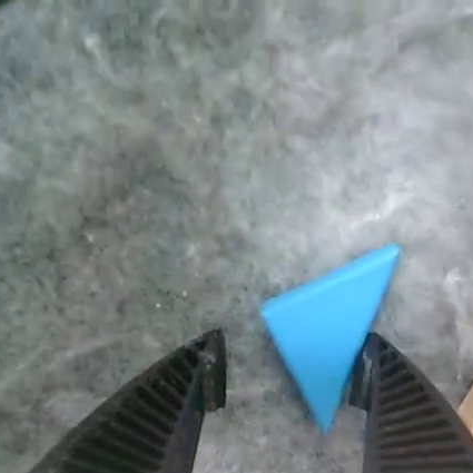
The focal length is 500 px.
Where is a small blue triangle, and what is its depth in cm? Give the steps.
Position in the image: (318, 323)
Edge pixels: (267, 301), (364, 340)
Span in the image = sqrt((364 - 267)^2 + (340 - 301)^2) = 105 px
Actual span: about 2.5 cm
Depth = focal length * actual span / span in the image = 500 * 2.5 / 105 = 11.9 cm
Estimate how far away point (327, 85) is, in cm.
11.9
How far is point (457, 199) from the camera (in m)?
0.121
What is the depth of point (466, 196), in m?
0.121
